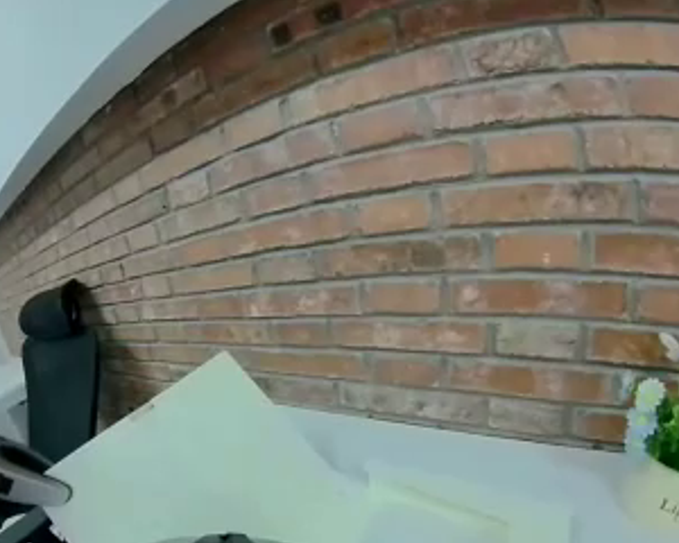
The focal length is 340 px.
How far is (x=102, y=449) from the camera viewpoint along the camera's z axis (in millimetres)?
274

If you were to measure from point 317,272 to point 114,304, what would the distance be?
651mm

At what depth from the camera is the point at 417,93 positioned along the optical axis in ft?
1.51

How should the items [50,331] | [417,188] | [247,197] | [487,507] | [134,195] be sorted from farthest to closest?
[50,331] → [134,195] → [247,197] → [417,188] → [487,507]

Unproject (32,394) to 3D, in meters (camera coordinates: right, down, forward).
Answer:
(-1.059, 0.379, 0.830)

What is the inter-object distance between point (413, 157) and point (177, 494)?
1.683 feet

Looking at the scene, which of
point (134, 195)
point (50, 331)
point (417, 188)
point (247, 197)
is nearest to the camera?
point (417, 188)

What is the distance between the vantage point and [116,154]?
26.95 inches

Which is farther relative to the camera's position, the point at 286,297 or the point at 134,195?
the point at 134,195

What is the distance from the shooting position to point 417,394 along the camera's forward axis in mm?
545

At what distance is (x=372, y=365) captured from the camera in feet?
1.86

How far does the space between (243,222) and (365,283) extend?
238 millimetres

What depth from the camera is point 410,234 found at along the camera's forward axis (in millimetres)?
505

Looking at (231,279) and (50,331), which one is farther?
(50,331)

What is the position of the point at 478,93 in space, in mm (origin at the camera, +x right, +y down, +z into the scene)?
(175, -219, 434)

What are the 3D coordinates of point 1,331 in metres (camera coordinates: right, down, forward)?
(-2.102, 0.242, 1.483)

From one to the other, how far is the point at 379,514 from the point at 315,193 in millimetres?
457

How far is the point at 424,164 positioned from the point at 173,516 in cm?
53.4

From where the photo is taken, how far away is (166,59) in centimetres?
57.6

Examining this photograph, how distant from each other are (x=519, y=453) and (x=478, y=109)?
1.503ft

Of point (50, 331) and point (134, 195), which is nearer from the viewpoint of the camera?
point (134, 195)

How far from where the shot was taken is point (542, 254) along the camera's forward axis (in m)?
0.44

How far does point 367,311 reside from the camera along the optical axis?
551mm
